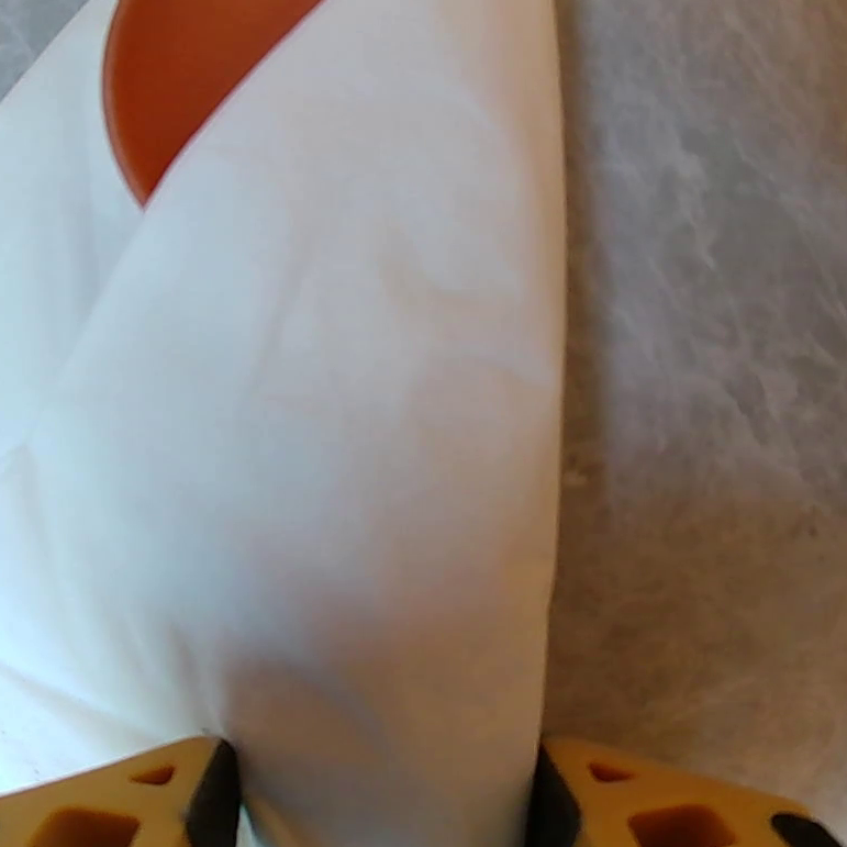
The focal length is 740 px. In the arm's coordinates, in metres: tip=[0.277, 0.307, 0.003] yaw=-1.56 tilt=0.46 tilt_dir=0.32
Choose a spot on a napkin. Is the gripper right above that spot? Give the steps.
Napkin: pixel (311, 436)
Where the gripper would land: (383, 752)
Error right in the picture ≈ -0.005 m
Error up in the picture ≈ 0.045 m
Picture right, in the arm's axes = (cos(yaw), sin(yaw)) = (cos(-1.56), sin(-1.56)) = (0.011, -1.000)
Picture up, in the arm's axes = (-sin(yaw), cos(yaw)) = (1.000, 0.011)
Move = error right * picture right + error up * picture up = -0.005 * (0.011, -1.000) + 0.045 * (1.000, 0.011) = (0.045, 0.005) m
Target = tip + move = (0.277, 0.307) + (0.045, 0.005) = (0.322, 0.312) m
Distance to move = sqrt(0.045^2 + 0.005^2) = 0.045 m
Lined up (within 0.02 m)? 0.045 >= 0.02, so no
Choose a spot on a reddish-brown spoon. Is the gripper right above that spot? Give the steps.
Reddish-brown spoon: pixel (203, 33)
Where the gripper would land: (383, 752)
Error right in the picture ≈ -0.016 m
Error up in the picture ≈ 0.086 m
Picture right, in the arm's axes = (cos(yaw), sin(yaw)) = (cos(-1.56), sin(-1.56)) = (0.011, -1.000)
Picture up, in the arm's axes = (-sin(yaw), cos(yaw)) = (1.000, 0.011)
Move = error right * picture right + error up * picture up = -0.016 * (0.011, -1.000) + 0.086 * (1.000, 0.011) = (0.086, 0.017) m
Target = tip + move = (0.277, 0.307) + (0.086, 0.017) = (0.363, 0.324) m
Distance to move = sqrt(0.086^2 + 0.017^2) = 0.088 m
Lined up (within 0.02 m)? 0.088 >= 0.02, so no
